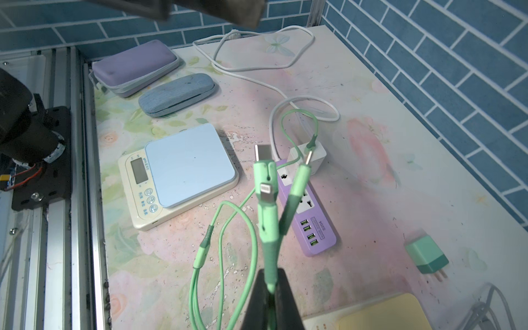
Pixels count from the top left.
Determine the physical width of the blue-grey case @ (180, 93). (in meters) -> Close to 0.063 meters.
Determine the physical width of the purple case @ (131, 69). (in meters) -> Close to 0.098 meters.
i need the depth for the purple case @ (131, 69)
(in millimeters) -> Looks like 412 millimeters.
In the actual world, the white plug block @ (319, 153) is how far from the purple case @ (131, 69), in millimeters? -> They're about 444 millimeters apart.
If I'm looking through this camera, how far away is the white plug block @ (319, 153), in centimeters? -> 29.7 centimeters, roughly.
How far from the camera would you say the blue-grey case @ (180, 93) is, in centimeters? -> The blue-grey case @ (180, 93) sits about 39.4 centimeters away.
